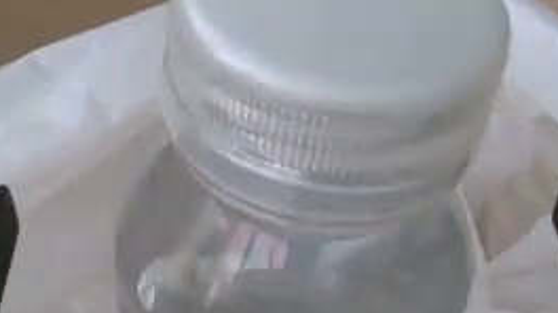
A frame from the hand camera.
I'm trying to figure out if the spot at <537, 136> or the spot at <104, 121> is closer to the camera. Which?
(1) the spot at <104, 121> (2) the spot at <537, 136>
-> (1)
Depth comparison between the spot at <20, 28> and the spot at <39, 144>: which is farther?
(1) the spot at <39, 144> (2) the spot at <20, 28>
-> (2)
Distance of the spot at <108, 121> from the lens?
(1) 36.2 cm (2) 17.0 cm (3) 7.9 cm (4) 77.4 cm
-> (2)
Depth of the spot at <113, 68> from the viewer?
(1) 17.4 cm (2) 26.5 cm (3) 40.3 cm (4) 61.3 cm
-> (1)
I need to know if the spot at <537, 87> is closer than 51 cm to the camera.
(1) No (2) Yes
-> (2)
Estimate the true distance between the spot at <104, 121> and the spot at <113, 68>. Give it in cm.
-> 1.4 cm.
